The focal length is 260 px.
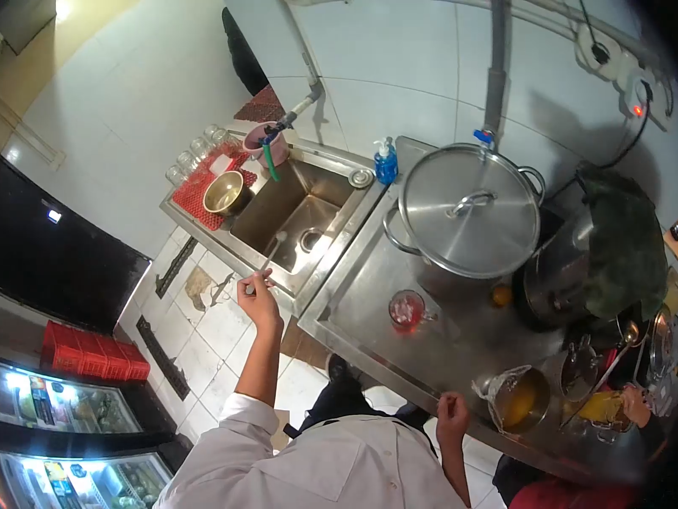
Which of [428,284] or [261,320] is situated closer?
[261,320]

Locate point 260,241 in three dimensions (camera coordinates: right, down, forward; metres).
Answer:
(-0.339, -0.058, 1.094)

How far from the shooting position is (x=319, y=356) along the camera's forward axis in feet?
4.691

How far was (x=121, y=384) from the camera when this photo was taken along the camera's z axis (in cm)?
134.6

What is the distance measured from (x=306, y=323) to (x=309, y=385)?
90.3 centimetres

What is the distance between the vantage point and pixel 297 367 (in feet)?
4.771

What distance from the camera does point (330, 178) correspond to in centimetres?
124.4

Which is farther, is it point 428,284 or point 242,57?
point 242,57

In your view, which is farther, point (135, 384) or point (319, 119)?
point (135, 384)

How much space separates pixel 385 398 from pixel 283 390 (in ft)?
2.056

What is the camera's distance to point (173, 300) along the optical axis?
1.870 m

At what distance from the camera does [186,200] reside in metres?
1.059

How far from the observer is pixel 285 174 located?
3.557 ft

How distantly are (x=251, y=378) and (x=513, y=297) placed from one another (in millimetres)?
699

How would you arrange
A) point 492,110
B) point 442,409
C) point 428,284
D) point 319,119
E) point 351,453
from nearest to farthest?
point 351,453, point 492,110, point 442,409, point 428,284, point 319,119

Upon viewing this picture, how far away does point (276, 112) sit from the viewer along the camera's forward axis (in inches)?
48.21

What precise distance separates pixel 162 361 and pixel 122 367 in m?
0.374

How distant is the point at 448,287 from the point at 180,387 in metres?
1.970

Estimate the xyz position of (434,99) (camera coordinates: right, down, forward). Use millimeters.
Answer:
(238, -372, 522)

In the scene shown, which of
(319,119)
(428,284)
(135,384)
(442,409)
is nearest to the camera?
(442,409)

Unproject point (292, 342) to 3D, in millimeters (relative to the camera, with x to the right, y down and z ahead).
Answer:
(-280, 545, 1535)

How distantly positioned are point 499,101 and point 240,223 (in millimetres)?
960

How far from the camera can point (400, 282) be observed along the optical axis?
28.24 inches
